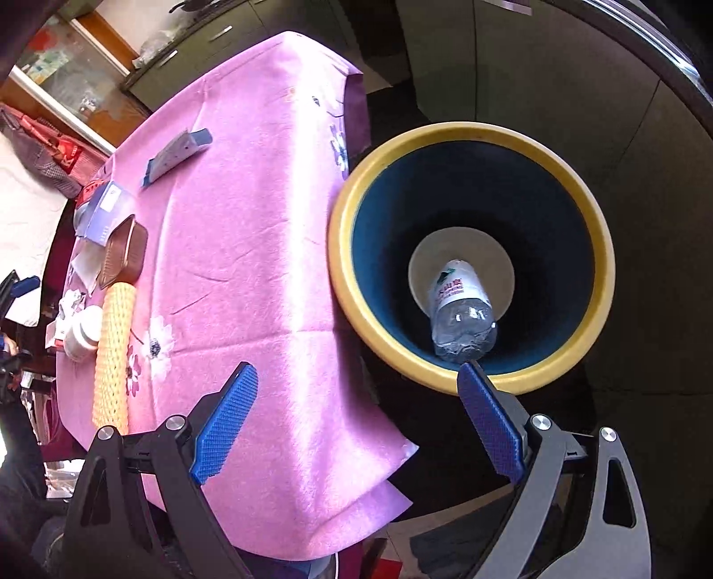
Which object lies further away from the lens, pixel (247, 153) or pixel (297, 299)?
A: pixel (297, 299) B: pixel (247, 153)
B: pixel (247, 153)
Give the depth of pixel (475, 305) relative to the camera.
A: 23 centimetres B: 11 centimetres
A: 23 centimetres
Depth-wise, pixel (330, 315) or pixel (454, 138): which comes first?
A: pixel (330, 315) B: pixel (454, 138)
A: pixel (330, 315)
Please report the distance between the lens and pixel (178, 410).
A: 3 centimetres B: 17 centimetres C: 9 centimetres D: 5 centimetres
B: 17 centimetres
Estimate how far from the lens pixel (383, 245) is.
A: 30 centimetres B: 52 centimetres C: 10 centimetres D: 17 centimetres
A: 30 centimetres
Length of the straight line joining pixel (383, 245) and pixel (330, 315)?
A: 22 centimetres B: 14 centimetres C: 9 centimetres D: 6 centimetres
B: 14 centimetres
I'm wondering how far pixel (178, 410) is from pixel (297, 299).
A: 14 centimetres B: 56 centimetres C: 28 centimetres D: 7 centimetres
A: 14 centimetres
